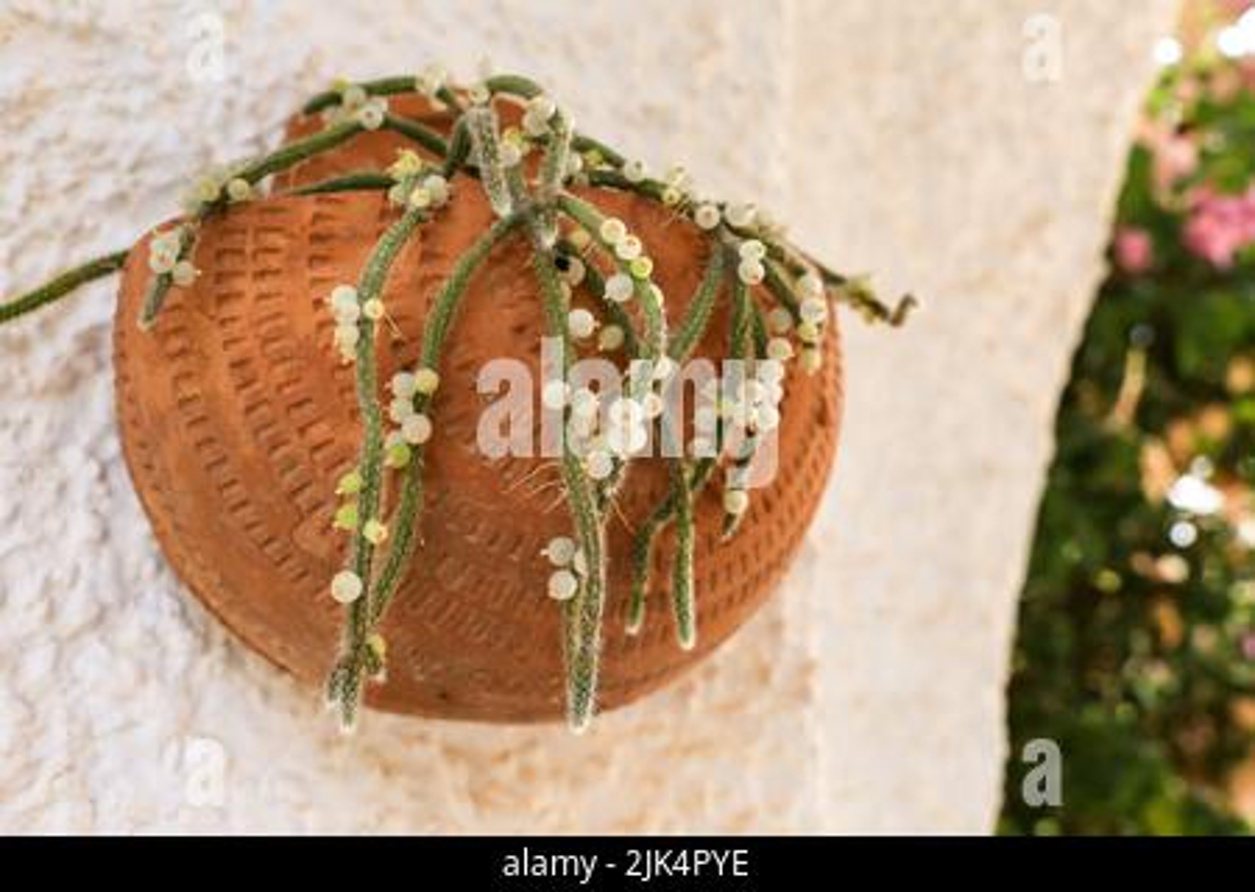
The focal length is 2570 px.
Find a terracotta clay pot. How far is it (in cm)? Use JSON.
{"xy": [483, 517], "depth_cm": 93.2}
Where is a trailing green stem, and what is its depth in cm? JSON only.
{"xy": [366, 461], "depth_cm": 90.0}
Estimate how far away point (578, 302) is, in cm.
94.5
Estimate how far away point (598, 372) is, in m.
0.93
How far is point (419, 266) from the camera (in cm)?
94.1
